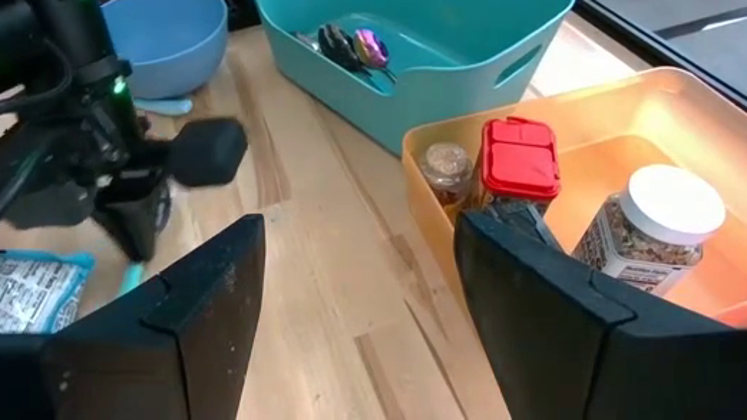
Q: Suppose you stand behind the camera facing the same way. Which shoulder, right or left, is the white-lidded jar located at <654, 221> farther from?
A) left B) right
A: A
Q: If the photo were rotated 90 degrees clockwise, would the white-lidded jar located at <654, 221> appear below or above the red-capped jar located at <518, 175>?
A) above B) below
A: B
